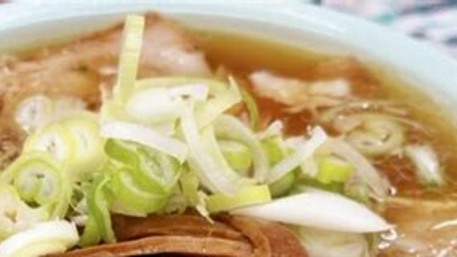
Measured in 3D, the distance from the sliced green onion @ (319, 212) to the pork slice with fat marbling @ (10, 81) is 123 millimeters.
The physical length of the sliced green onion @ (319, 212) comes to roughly 39 millimeters.
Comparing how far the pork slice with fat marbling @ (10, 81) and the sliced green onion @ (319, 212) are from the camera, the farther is the pork slice with fat marbling.
